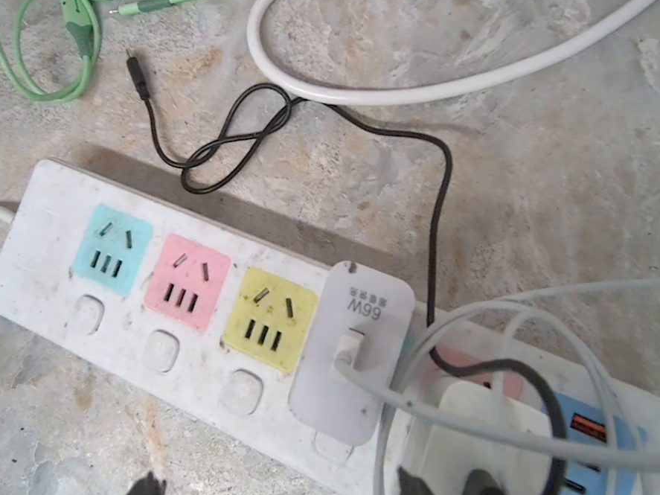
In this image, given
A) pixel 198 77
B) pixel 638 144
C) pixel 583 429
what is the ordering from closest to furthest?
1. pixel 583 429
2. pixel 638 144
3. pixel 198 77

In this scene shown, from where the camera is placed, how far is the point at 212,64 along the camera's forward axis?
27.1cm

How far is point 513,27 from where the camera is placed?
251 millimetres

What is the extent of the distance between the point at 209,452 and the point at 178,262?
8.8cm

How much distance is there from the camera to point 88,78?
27.6cm

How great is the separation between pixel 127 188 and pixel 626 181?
0.229 m

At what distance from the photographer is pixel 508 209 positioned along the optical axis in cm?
24.0

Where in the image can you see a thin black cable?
[231,136]

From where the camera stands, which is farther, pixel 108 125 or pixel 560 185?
pixel 108 125

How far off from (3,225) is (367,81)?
222 millimetres

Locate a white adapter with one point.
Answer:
(460, 465)

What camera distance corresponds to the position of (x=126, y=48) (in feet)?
0.919

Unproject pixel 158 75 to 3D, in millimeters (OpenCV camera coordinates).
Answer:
(-100, -92, 275)

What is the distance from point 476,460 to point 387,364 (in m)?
0.033

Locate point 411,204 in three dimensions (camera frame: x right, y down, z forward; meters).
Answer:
(0.038, -0.019, 0.247)

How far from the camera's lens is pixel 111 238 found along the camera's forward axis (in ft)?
0.761

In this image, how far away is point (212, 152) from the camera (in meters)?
0.262

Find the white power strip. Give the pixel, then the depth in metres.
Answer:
(131, 283), 0.228 metres

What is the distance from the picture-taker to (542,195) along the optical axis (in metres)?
0.239

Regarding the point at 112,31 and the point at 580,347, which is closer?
the point at 580,347
